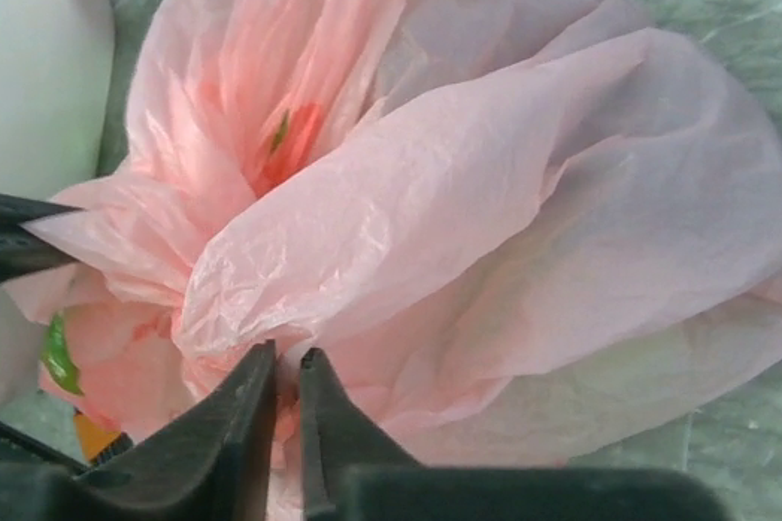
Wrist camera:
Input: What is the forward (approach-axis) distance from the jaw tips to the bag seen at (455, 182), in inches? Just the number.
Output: 1.0
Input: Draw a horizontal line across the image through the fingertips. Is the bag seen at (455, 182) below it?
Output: no
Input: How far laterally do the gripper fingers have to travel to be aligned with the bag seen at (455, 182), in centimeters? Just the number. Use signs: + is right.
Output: 3.7
